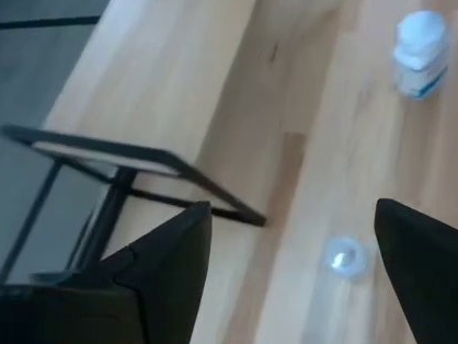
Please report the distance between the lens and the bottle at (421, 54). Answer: around 0.325 meters
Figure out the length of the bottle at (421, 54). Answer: around 0.090 meters
